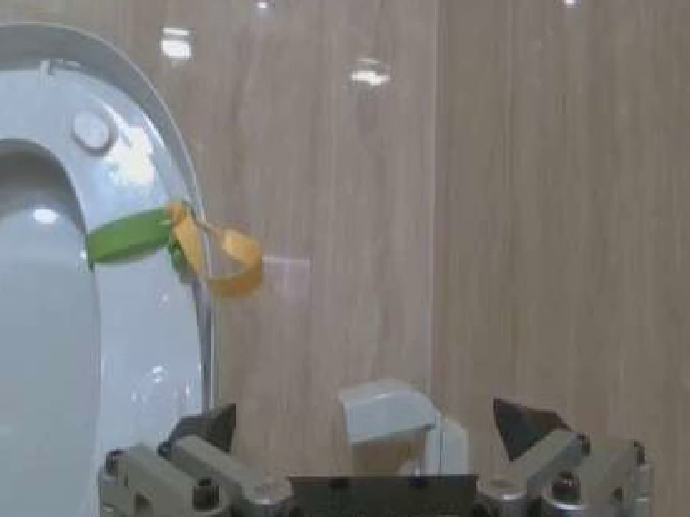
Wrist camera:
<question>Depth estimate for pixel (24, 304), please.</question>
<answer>About 48.0 cm.</answer>
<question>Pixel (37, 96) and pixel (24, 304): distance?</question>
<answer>Close to 14.9 cm.</answer>
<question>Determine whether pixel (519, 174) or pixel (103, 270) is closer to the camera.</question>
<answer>Pixel (103, 270) is nearer.</answer>
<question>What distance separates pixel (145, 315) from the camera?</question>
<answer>It's 43.8 cm away.</answer>
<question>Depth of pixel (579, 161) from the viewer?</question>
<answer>Approximately 46.5 cm.</answer>
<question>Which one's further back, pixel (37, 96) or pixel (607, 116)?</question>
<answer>It's pixel (37, 96).</answer>
